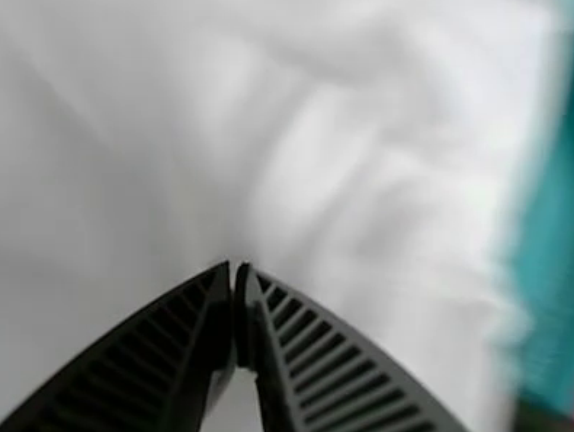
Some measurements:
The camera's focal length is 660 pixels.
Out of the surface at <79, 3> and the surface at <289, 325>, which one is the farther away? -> The surface at <79, 3>.
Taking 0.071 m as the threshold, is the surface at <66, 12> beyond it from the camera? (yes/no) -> Yes.
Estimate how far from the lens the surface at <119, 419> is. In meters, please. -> 0.079 m.
